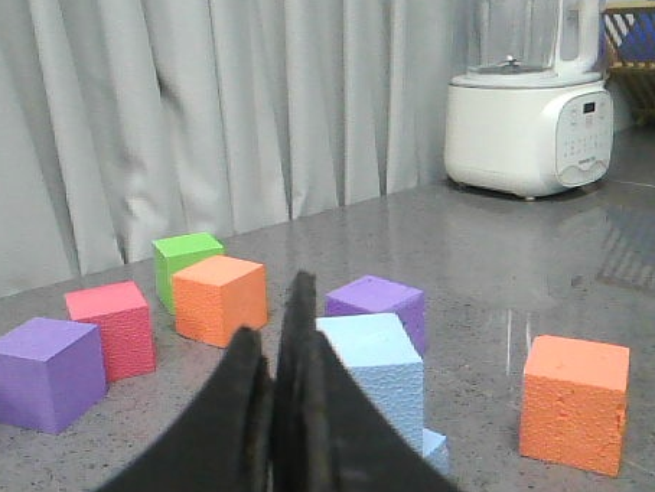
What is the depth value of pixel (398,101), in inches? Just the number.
42.5

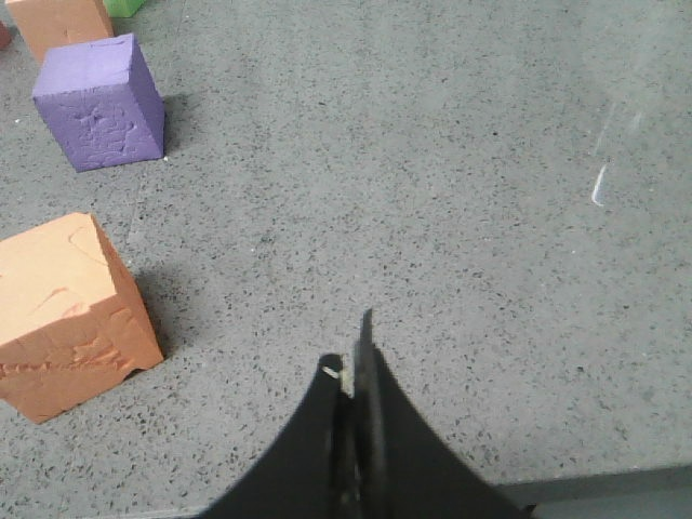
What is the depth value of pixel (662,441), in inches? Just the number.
8.8

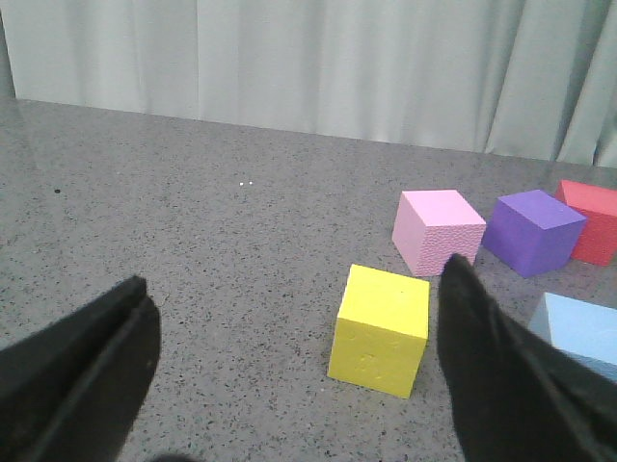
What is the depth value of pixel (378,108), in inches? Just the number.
27.8

